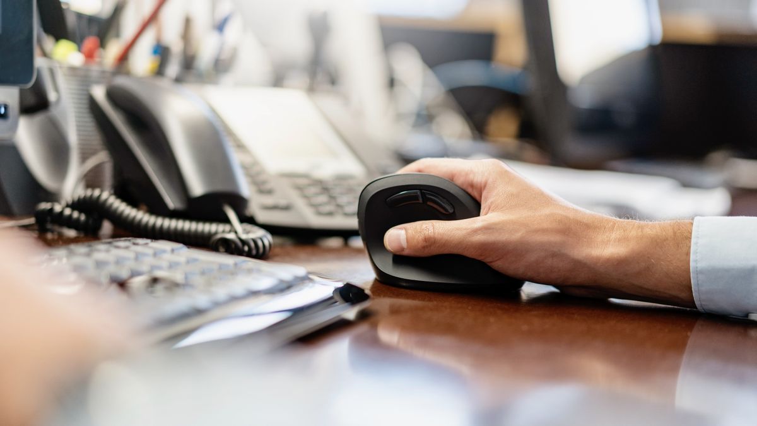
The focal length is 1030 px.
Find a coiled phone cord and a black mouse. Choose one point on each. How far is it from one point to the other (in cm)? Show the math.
Coiled phone cord: at (152, 225), depth ≈ 78.4 cm
Black mouse: at (422, 207), depth ≈ 69.7 cm
Offset across the image ≈ 20.2 cm
Depth offset = 78.4 − 69.7 = 8.7 cm
Distance = √(offset across the image² + depth offset²) = √(20.2² + 8.7²) = 22.0 cm
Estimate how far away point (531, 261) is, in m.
0.683
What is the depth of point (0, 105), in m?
0.723
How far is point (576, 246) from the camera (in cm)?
68.5
